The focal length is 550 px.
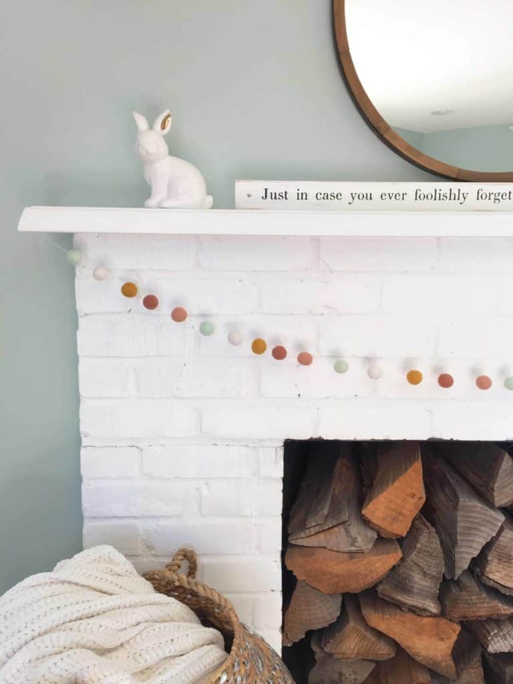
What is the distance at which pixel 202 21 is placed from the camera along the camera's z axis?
92cm

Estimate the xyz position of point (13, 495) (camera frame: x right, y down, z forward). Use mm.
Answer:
(-470, 296, 1054)

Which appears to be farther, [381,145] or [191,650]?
[381,145]

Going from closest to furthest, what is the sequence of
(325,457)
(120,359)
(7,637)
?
(7,637)
(120,359)
(325,457)

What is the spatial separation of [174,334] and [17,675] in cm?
54

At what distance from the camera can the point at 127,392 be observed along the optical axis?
0.99 m

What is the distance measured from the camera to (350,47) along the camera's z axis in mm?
913

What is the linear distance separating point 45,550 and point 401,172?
0.98 metres

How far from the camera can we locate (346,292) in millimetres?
954

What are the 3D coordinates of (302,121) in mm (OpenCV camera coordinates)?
(80, -381, 947)

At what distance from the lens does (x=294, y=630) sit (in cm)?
107

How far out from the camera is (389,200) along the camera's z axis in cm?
91

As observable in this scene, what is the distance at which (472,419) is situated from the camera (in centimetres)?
99

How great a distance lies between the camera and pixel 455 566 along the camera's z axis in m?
1.01

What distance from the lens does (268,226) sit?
2.70ft

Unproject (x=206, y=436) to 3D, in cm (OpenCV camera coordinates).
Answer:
(-9, 17, 101)

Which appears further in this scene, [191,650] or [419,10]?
[419,10]

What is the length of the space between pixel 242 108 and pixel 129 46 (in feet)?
0.71

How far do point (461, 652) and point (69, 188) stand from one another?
1184mm

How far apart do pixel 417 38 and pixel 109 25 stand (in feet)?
1.70

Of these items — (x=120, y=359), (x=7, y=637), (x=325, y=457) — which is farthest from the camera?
(x=325, y=457)

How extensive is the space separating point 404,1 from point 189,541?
1.02 m
